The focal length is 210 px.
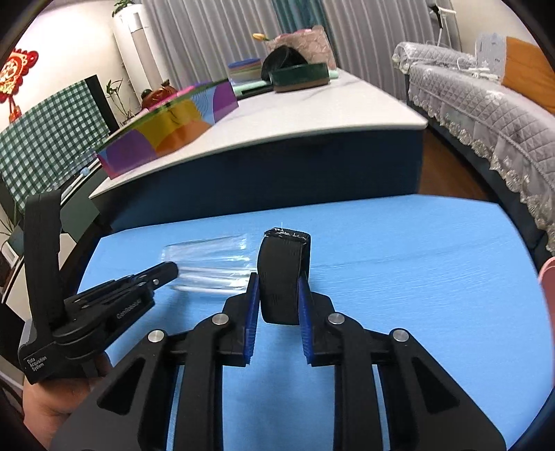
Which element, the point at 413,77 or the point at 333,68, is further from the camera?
the point at 413,77

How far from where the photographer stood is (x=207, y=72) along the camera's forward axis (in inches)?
62.76

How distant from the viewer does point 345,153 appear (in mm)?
195

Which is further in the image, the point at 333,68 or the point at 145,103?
the point at 333,68

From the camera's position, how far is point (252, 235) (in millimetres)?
240

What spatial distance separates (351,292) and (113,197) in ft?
1.351

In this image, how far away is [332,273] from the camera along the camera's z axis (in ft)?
0.603

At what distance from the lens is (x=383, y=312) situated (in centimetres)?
14.6

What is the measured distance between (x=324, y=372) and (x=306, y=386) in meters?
0.017

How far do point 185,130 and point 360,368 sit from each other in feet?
1.057

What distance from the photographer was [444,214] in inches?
7.32

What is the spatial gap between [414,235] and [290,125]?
0.567ft

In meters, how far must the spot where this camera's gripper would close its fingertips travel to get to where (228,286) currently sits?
0.083

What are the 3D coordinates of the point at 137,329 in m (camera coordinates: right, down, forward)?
(-0.163, 0.118, 0.188)

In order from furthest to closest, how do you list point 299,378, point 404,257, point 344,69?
point 344,69 → point 404,257 → point 299,378

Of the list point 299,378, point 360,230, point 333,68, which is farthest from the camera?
point 333,68

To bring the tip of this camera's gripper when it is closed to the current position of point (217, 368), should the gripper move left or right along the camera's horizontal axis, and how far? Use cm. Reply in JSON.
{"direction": "left", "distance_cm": 2.1}

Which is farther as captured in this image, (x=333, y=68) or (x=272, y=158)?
(x=333, y=68)

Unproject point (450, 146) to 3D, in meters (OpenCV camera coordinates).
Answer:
(0.957, -0.453, 0.824)

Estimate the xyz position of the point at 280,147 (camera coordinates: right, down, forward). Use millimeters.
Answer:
(3, -81, 204)

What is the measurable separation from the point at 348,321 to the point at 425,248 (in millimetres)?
151

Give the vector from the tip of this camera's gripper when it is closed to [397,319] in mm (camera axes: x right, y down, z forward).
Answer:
(93, 35, 8)

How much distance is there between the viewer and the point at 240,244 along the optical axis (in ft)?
0.751

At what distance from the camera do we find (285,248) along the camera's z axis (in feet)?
0.420

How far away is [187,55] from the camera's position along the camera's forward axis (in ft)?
4.758

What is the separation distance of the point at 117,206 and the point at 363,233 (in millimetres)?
415

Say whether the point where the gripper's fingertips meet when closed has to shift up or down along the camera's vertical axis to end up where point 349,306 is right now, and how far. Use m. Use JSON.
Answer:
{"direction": "down", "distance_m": 0.027}
